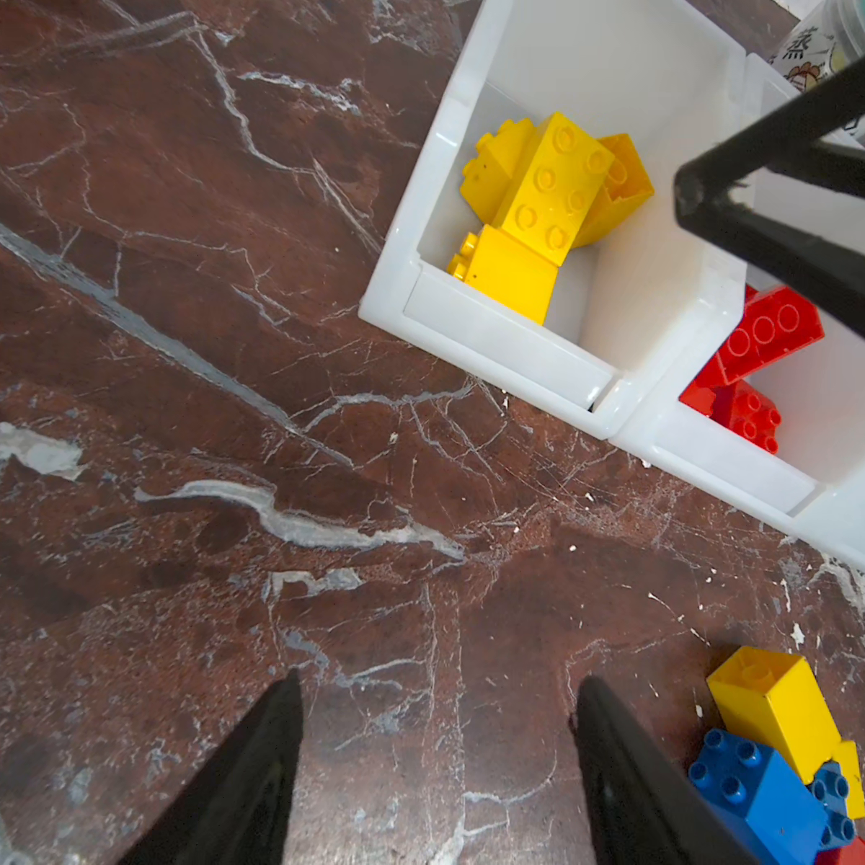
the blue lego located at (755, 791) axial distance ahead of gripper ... 5.3 centimetres
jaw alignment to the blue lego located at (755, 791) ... Right: 13.1 centimetres / down: 12.6 centimetres
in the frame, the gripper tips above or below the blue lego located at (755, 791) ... Above
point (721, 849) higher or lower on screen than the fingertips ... Lower
